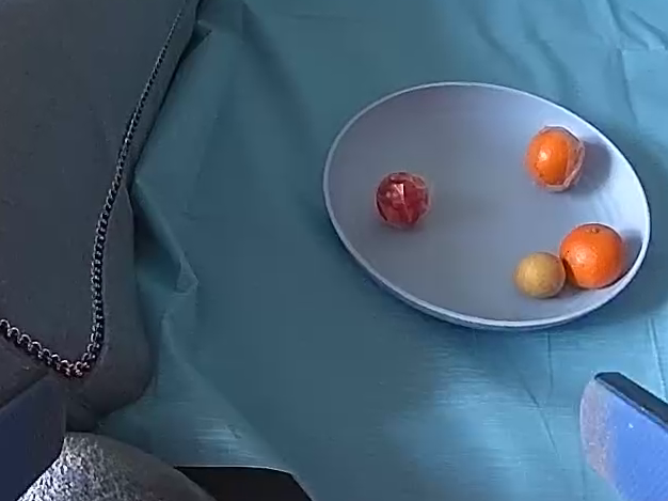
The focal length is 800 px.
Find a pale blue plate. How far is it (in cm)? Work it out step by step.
Location: (436, 137)
Opposite edges: (332, 145), (639, 268)
Size in the image = √((639 - 332)² + (268 - 145)²) = 331 px
True size ≈ 19.9 cm
Distance = focal length × true size / size in the image = 800 × 19.9 / 331 = 48.1 cm
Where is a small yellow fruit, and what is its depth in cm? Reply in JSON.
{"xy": [540, 276], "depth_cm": 42.5}
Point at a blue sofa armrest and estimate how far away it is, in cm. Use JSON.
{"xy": [31, 73], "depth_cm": 36.6}
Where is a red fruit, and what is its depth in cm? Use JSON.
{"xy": [401, 201], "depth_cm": 45.6}
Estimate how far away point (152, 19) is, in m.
0.51
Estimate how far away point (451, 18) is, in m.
0.63
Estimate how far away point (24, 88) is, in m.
0.36
